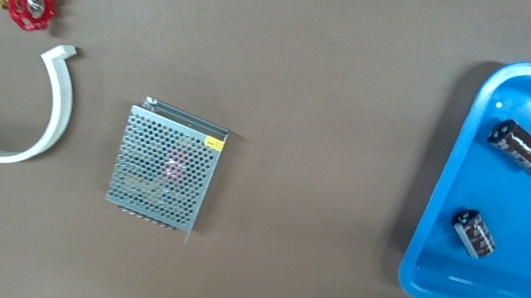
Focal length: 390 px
> If a short strip of tape had to go all the way around its width, which is it less likely to reach around, the electrolytic capacitor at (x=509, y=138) or the perforated metal box at (x=169, y=153)?
The perforated metal box
> Compared with the spot now at the image centre, does the perforated metal box at (x=169, y=153) slip out of the picture later or earlier when the camera turns left?
Later
